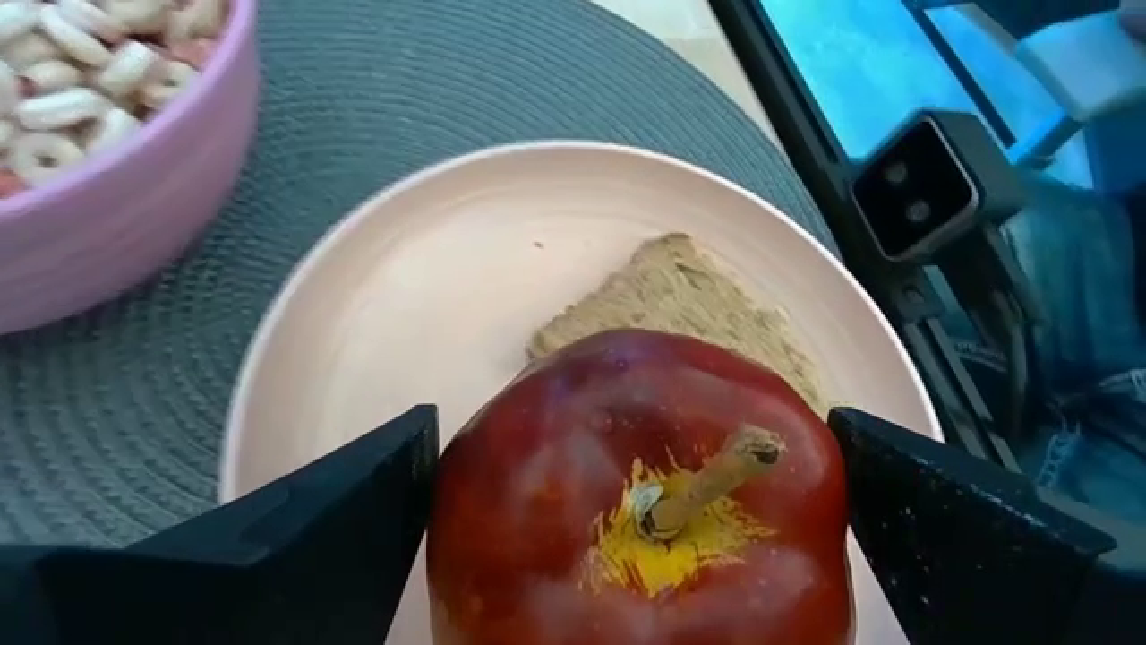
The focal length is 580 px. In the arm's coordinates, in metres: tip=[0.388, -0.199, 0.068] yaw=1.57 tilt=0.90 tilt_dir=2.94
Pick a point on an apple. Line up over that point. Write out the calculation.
Apple: pixel (636, 484)
Going straight down, the gripper lands at: (631, 430)
Error right in the image: about -0.007 m
Error up in the image: about -0.016 m
Image right, in the arm's axes = (cos(yaw), sin(yaw)) = (cos(1.57), sin(1.57)) = (0.001, 1.000)
Image up, in the arm's axes = (-sin(yaw), cos(yaw)) = (-1.000, 0.001)
Move = error right * image right + error up * image up = -0.007 * (0.001, 1.000) + (-0.016) * (-1.000, 0.001) = (0.016, -0.007) m
Goal = tip + move = (0.388, -0.199) + (0.016, -0.007) = (0.404, -0.206) m
Length of the move = sqrt(0.016^2 + (-0.007)^2) = 0.017 m
Lined up before the move (within 0.02 m)? 0.017 < 0.02, so yes
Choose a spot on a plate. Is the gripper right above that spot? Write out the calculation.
Plate: pixel (414, 289)
Going straight down, the gripper lands at: (631, 430)
Error right in the image: about -0.048 m
Error up in the image: about 0.062 m
Image right, in the arm's axes = (cos(yaw), sin(yaw)) = (cos(1.57), sin(1.57)) = (0.001, 1.000)
Image up, in the arm's axes = (-sin(yaw), cos(yaw)) = (-1.000, 0.001)
Move = error right * image right + error up * image up = -0.048 * (0.001, 1.000) + 0.062 * (-1.000, 0.001) = (-0.062, -0.048) m
Goal = tip + move = (0.388, -0.199) + (-0.062, -0.048) = (0.326, -0.247) m
Length of the move = sqrt((-0.062)^2 + (-0.048)^2) = 0.078 m
Lined up (within 0.02 m)? 0.078 >= 0.02, so no
